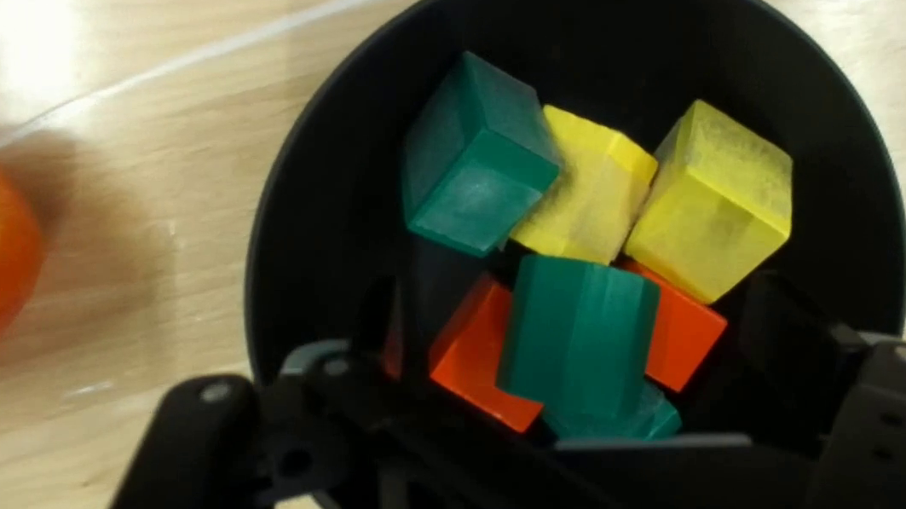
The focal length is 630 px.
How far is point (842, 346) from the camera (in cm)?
12.6
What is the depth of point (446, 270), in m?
0.214
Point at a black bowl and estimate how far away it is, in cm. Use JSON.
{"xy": [631, 38], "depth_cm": 17.2}
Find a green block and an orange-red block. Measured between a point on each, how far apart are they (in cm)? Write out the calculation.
Green block: at (480, 152), depth: about 15.2 cm
Orange-red block: at (464, 354), depth: about 19.0 cm
Difference in the image plane: about 5.4 cm
Depth difference = 19.0 - 15.2 = 3.8 cm
Straight-line distance = sqrt(difference in the image plane^2 + depth difference^2) = sqrt(5.4^2 + 3.8^2) = 6.6 cm
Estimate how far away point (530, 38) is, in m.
0.171
